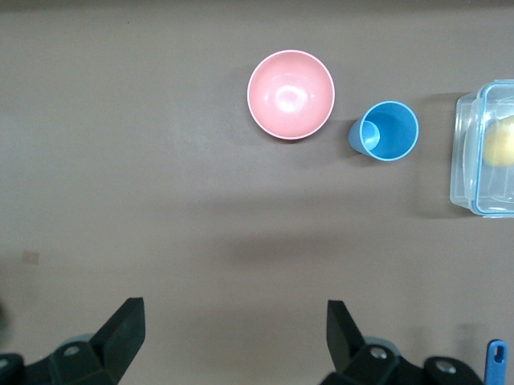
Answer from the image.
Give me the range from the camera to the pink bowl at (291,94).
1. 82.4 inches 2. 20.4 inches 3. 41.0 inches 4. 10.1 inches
2
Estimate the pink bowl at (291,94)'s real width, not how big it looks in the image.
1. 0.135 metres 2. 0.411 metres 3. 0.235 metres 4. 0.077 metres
1
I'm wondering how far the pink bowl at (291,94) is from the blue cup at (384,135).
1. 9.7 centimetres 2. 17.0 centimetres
2
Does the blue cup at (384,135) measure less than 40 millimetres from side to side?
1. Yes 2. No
2
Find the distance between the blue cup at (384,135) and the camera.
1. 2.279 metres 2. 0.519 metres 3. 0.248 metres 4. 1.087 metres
2
